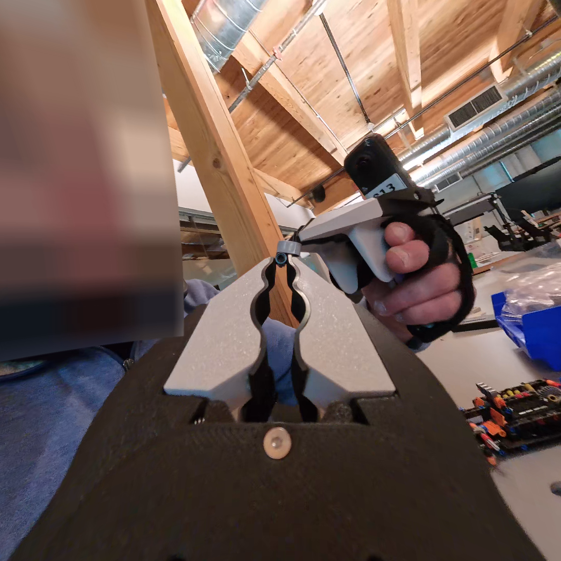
> Quick one: pixel x=352, y=141 or pixel x=33, y=531, which is farther out from the camera?
pixel x=352, y=141
> Going by depth from the camera, is pixel x=298, y=162 the nearer one relative to pixel x=383, y=16? Write 1 for yes and 0 for no.
0
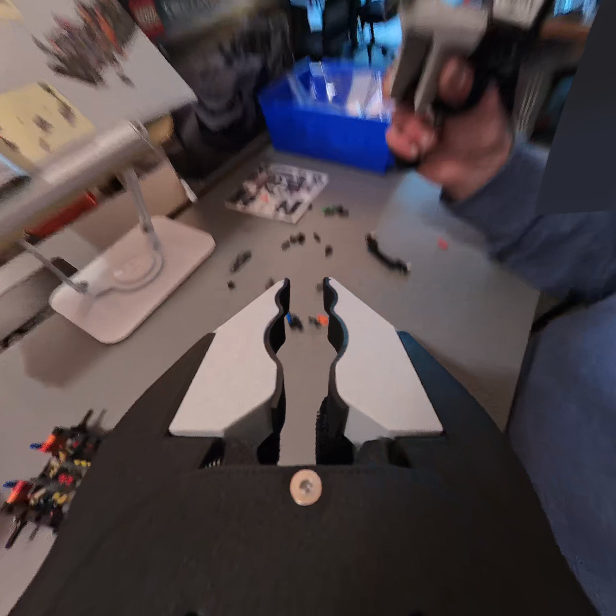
> Quick one: pixel x=548, y=3 or pixel x=0, y=102, which is farther out from the camera?
pixel x=0, y=102
> Going by depth from the camera, is pixel x=608, y=598 the nearer one relative to pixel x=84, y=337? Write 1 for yes and 0 for no.
1
